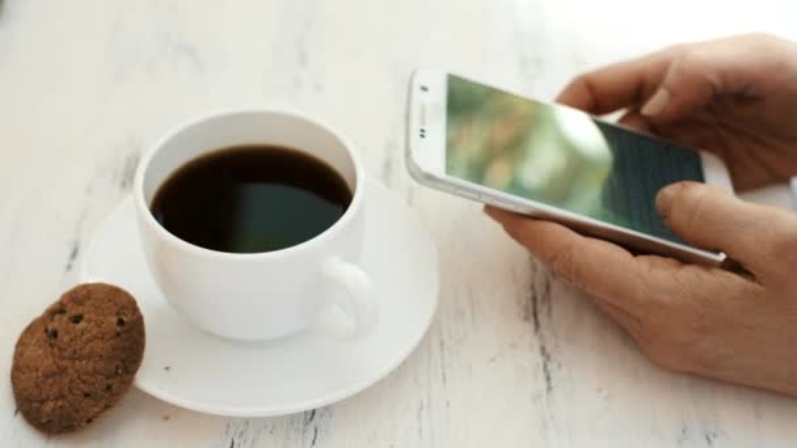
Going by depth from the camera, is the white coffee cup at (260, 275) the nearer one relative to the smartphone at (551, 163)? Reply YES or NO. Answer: YES
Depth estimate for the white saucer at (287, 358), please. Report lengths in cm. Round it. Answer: 43
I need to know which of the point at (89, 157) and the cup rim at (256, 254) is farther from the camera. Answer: point at (89, 157)
